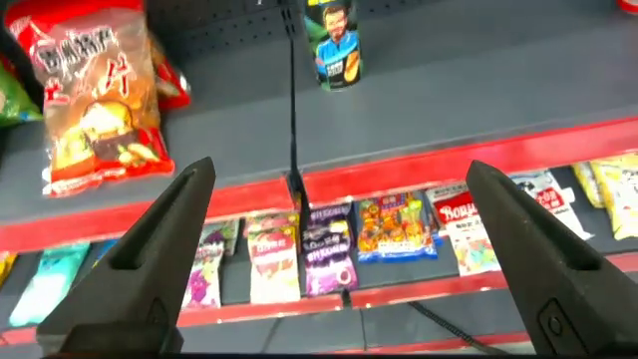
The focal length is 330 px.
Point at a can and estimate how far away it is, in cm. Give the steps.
Position in the image: (331, 24)
Endpoints: (310, 46), (359, 41)
Size in pixels = √((359 - 310)² + (46 - 41)²) = 49 px
Real size ≈ 5.8 cm
Distance = focal length · real size / size in pixels = 330 · 5.8 / 49 = 39.1 cm
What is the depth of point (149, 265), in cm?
8.0
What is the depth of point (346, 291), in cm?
68.1
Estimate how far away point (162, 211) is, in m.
0.10
